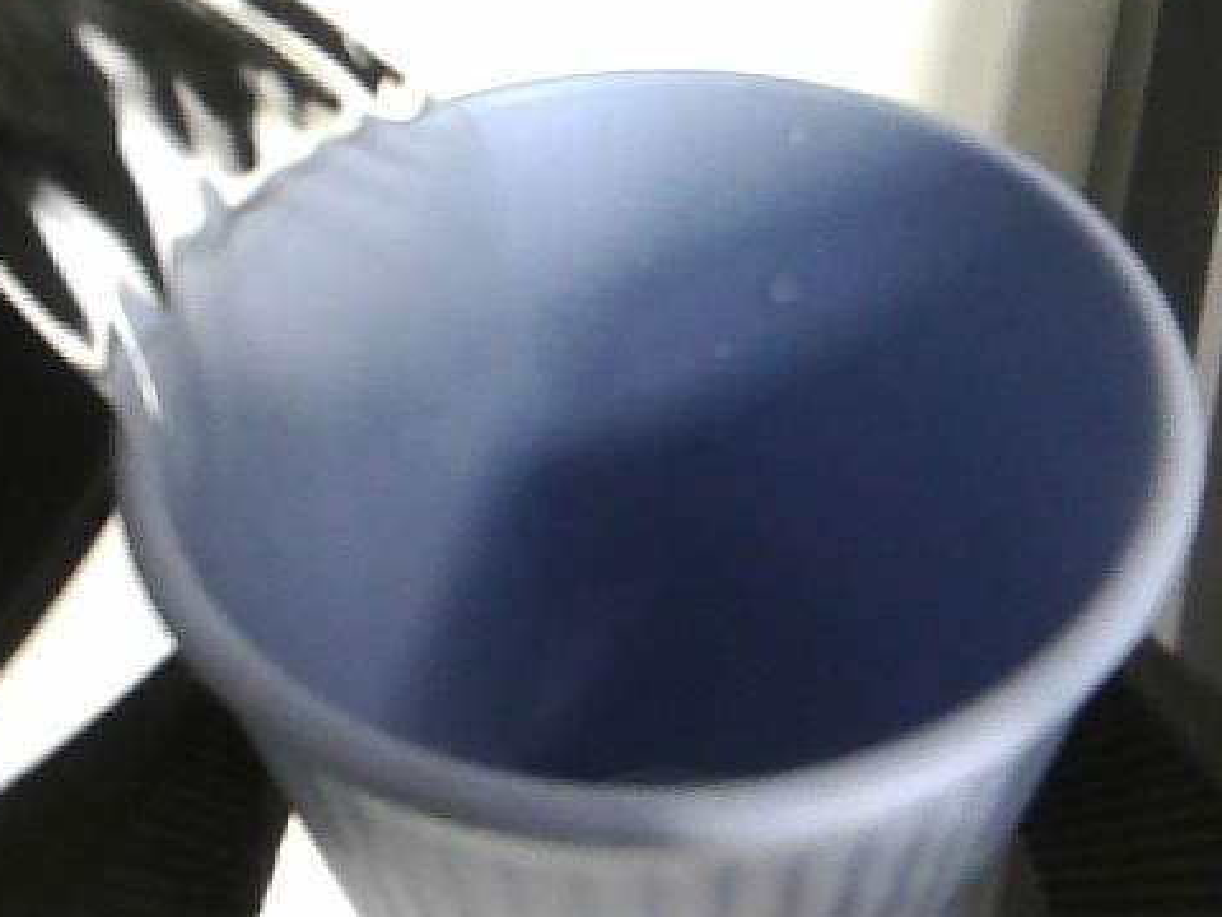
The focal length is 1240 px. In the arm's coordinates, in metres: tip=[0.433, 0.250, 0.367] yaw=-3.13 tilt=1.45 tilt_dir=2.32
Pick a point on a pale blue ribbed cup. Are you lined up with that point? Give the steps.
Pale blue ribbed cup: at (681, 531)
Where the gripper would land if lowered straight down: (365, 638)
Gap right in the image ~ 0.020 m
Gap up in the image ~ -0.022 m (as if seen from straight overhead; perspective puts the point's pixel above the landing spot)
Image right, in the arm's axes = (cos(yaw), sin(yaw)) = (cos(-3.13), sin(-3.13)) = (-1.000, -0.012)
Image up, in the arm's axes = (-sin(yaw), cos(yaw)) = (0.012, -1.000)
Move = gap right * image right + gap up * image up = 0.020 * (-1.000, -0.012) + (-0.022) * (0.012, -1.000) = (-0.020, 0.022) m
Goal = tip + move = (0.433, 0.250) + (-0.020, 0.022) = (0.413, 0.272) m
Length of the move = sqrt((-0.020)**2 + 0.022**2) = 0.030 m
Lined up (within 0.02 m)? 0.030 >= 0.02, so no
